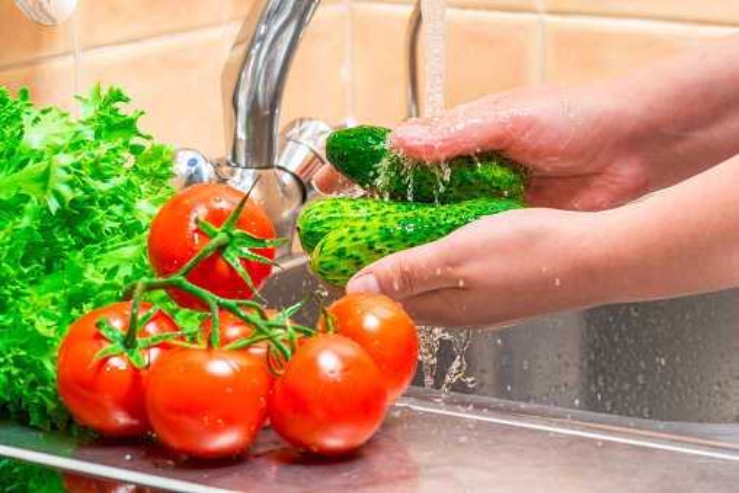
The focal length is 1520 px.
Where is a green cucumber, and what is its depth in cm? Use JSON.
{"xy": [389, 231], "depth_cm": 86.8}
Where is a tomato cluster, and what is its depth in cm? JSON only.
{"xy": [232, 345], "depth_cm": 70.4}
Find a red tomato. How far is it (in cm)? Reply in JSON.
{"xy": [108, 375], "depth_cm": 70.9}
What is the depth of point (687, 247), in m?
0.81
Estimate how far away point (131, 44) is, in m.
1.17
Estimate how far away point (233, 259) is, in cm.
73.2
